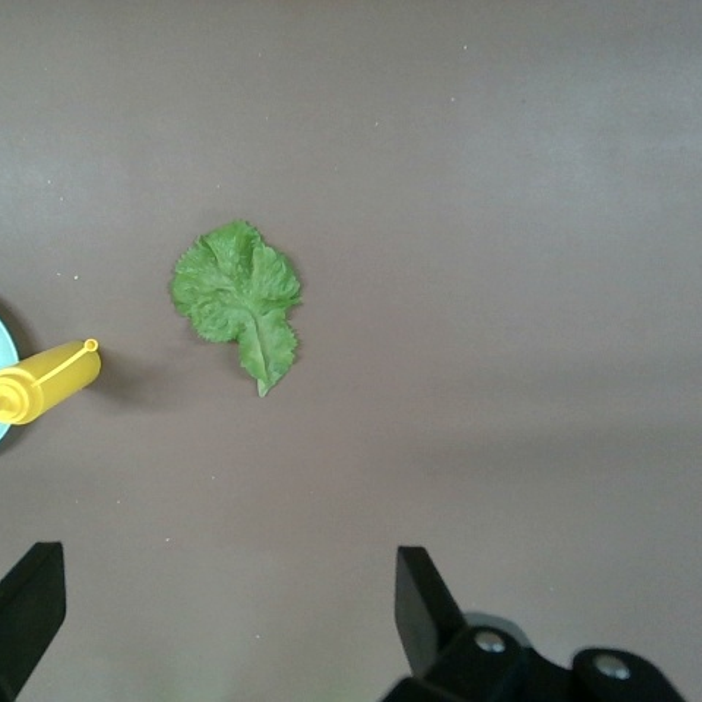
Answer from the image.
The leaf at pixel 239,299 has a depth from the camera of 549 millimetres.
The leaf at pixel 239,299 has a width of 144 millimetres.
